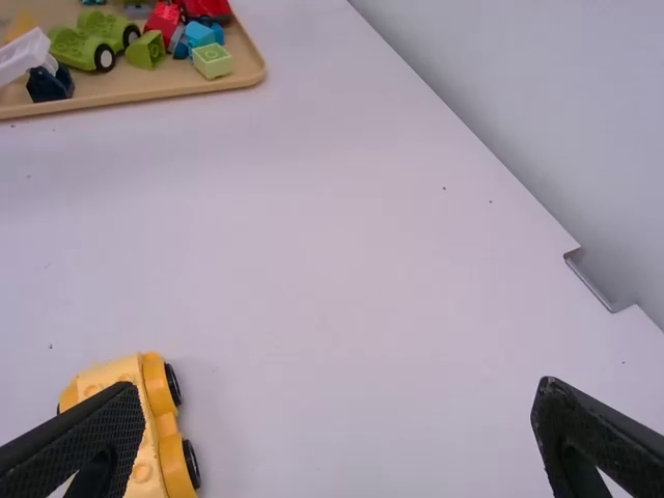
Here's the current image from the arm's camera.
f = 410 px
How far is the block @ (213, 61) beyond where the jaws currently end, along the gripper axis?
The block @ (213, 61) is 41.7 centimetres ahead.
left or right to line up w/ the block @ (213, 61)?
Easy: left.
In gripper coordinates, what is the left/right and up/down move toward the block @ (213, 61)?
Shift 13.4 centimetres to the left and 6.9 centimetres up.
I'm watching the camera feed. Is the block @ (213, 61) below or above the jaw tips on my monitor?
In the camera image, the block @ (213, 61) is above the jaw tips.
